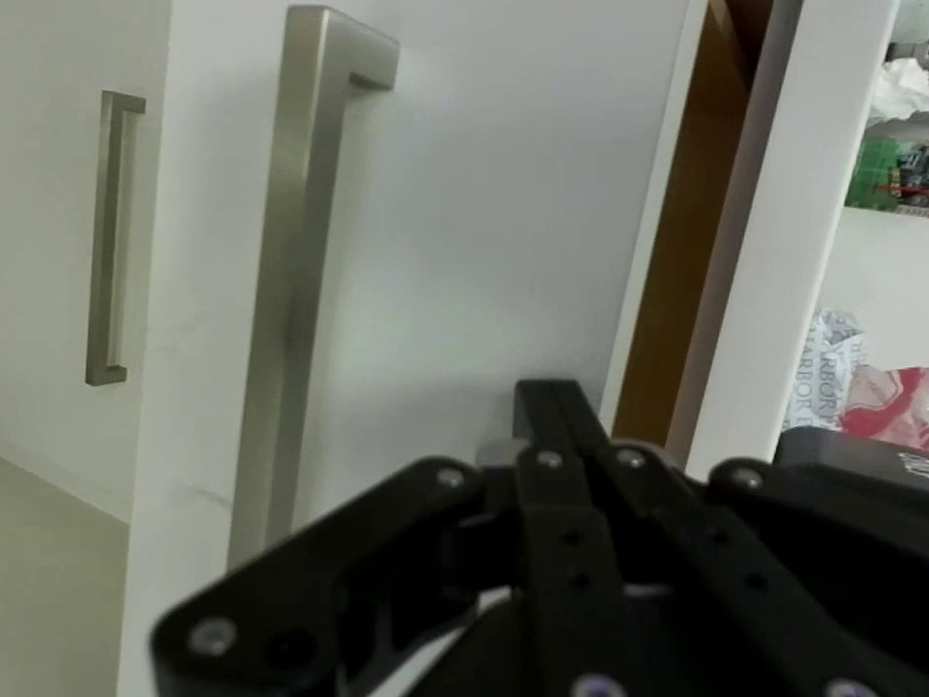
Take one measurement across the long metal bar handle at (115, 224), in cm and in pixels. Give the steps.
True size ≈ 24.1 cm
Edge pixels: (104, 384), (124, 94)
Size in pixels = √((124 − 104)² + (384 − 94)²) = 291 px
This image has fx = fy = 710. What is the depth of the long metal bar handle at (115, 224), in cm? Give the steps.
Distance from the camera = focal length × true size ÷ size in pixels = 710 × 24.1 ÷ 291 = 58.8 cm
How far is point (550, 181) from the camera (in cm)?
15.9
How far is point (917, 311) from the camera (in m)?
0.826
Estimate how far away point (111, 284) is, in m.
0.599
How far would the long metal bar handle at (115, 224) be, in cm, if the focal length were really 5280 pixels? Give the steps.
Distance from the camera = focal length × true size ÷ size in pixels = 5280 × 24.1 ÷ 291 = 437.3 cm
